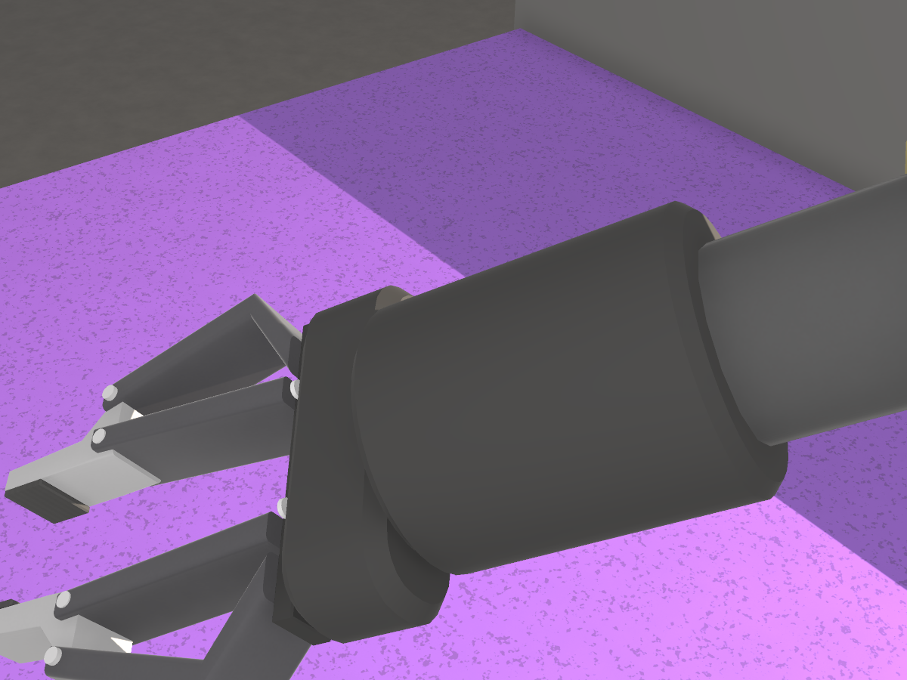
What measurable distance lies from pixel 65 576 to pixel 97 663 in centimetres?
50.2

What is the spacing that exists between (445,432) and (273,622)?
6.5cm

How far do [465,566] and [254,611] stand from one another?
0.050 m

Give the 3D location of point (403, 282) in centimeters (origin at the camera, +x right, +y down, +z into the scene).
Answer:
(-4.4, -5.0, 103.5)

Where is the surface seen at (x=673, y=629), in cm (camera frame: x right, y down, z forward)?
(13.6, 17.9, 73.9)

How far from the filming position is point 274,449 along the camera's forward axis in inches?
12.93

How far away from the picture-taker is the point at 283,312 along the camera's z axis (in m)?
0.995

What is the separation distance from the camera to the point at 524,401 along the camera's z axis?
0.243 metres

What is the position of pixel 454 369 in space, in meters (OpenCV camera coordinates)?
(0.000, 0.006, 0.252)

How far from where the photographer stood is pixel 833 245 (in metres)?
0.230

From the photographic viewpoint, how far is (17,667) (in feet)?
2.314

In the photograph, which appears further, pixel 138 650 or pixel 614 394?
pixel 138 650

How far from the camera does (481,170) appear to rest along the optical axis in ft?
3.921

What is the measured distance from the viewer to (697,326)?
23.1 cm

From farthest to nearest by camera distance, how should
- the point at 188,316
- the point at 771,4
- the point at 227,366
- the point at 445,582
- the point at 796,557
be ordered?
1. the point at 771,4
2. the point at 188,316
3. the point at 796,557
4. the point at 227,366
5. the point at 445,582

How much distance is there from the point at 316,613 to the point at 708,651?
1.675 feet

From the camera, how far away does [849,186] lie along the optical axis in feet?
3.877

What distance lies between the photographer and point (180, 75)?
3.219 m

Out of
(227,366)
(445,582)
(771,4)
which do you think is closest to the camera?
(445,582)

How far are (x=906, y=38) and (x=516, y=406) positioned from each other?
0.962m

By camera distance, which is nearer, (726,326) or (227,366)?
(726,326)

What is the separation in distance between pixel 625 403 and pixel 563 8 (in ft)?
4.093
